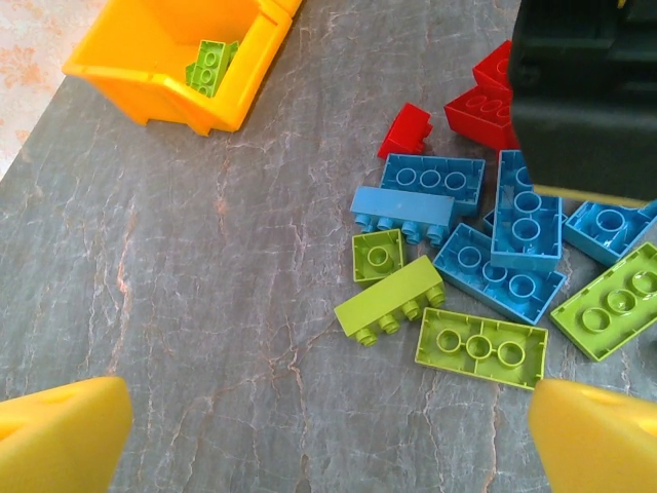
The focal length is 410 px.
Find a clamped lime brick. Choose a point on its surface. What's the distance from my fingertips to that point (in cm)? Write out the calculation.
Where the fingertips would meet: pixel (328, 397), depth ≈ 9.4 cm
Clamped lime brick: pixel (375, 312), depth ≈ 23.3 cm
Forward = object depth - fingertip depth = 23.3 - 9.4 = 13.9 cm
Right of the fingertips ≈ 2.9 cm
Down from the fingertips ≈ 0.3 cm
Straight-line distance = √(forward² + right² + down²) = √(13.9² + 2.9² + 0.3²) = 14.2 cm
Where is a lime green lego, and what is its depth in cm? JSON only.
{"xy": [610, 312], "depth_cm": 21.0}
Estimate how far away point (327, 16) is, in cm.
38.7
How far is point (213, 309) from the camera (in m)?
0.312
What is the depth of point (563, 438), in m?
0.082
